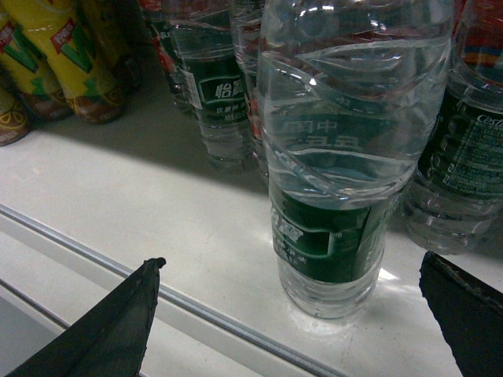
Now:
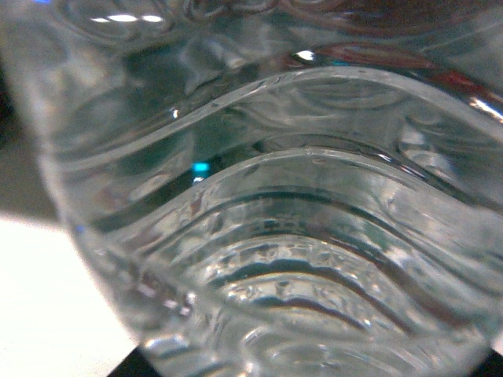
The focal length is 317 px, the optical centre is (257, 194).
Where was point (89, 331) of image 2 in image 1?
[175, 236]
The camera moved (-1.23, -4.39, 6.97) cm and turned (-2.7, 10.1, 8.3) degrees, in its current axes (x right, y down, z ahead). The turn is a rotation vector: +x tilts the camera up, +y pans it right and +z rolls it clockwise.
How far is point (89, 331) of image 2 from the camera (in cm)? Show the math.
Match in image 1: (175, 236)
Lens distortion: small
Without the rotation = (175, 236) rotated by (2.7, -10.1, -8.3) degrees = (119, 239)
Parallax in y = 239 - 331 = -92 px
Pixels from centre = 239 - 194 = 45 px
Depth = (focal length * move down - pixels from centre * move ahead) / parallax = (317 * (-4.39) - 45 * 6.97) / (-92) = (-1391.63 - 313.65) / (-92) = -1705.28 / (-92) = 18.5 cm
